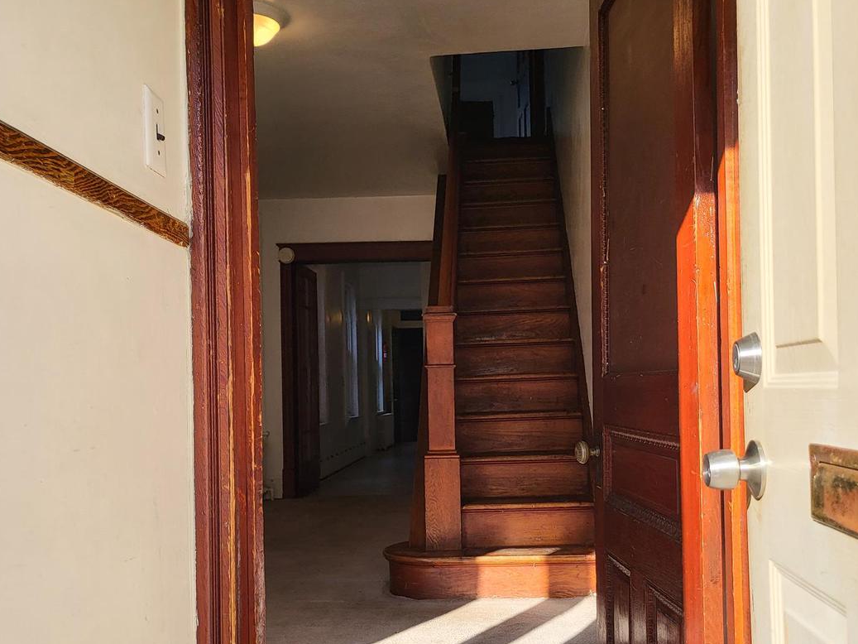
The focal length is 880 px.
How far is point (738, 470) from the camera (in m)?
1.039
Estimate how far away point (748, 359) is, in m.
1.058
